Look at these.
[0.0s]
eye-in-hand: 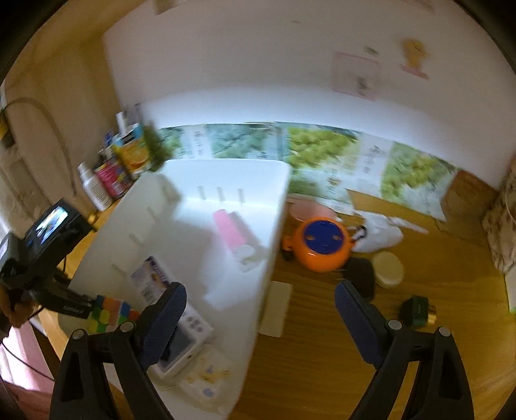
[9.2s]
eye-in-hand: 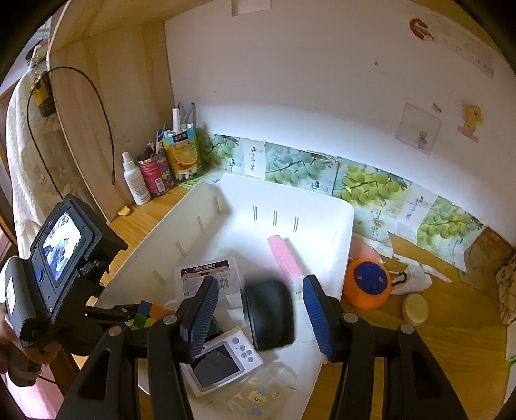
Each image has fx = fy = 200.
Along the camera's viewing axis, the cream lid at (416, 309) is 22 centimeters out.
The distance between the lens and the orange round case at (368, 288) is 23 centimeters.
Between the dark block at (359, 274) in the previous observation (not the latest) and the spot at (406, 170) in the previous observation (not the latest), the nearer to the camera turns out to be the dark block at (359, 274) in the previous observation (not the latest).
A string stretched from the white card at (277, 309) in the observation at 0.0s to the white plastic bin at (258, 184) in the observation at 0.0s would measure 18 centimeters.
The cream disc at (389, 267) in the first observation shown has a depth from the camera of 22 centimeters.
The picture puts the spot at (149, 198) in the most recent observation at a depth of 43 centimeters.
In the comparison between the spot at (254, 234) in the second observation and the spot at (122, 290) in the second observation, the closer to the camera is the spot at (122, 290) in the second observation.
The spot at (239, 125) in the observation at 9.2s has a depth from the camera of 39 centimeters.
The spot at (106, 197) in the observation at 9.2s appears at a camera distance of 36 centimeters.
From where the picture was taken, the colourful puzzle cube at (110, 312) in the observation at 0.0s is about 17 centimeters away.
